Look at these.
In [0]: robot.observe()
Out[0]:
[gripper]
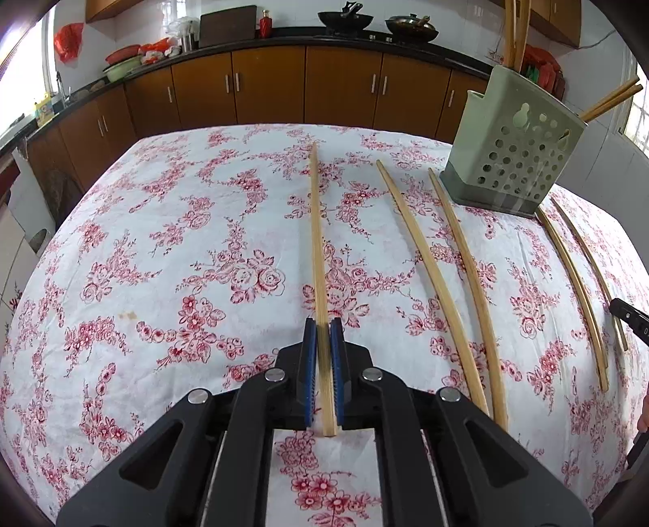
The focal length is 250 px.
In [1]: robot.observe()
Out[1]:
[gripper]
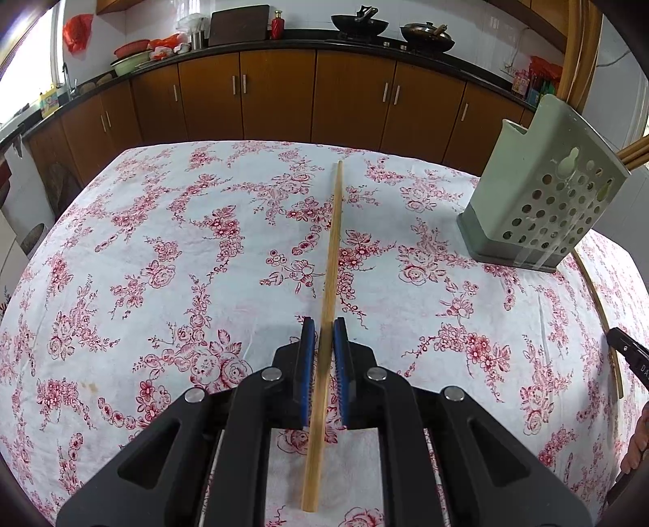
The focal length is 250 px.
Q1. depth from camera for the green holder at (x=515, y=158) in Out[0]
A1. about 164 mm

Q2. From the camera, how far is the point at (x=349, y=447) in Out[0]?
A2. about 91 mm

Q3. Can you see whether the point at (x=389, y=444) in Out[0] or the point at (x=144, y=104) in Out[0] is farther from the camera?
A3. the point at (x=144, y=104) in Out[0]

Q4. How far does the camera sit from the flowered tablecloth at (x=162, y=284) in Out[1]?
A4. about 135 mm

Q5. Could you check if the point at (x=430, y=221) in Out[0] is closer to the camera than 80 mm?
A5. no

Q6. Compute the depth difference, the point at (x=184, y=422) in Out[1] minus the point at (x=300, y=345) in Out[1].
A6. about -43 mm

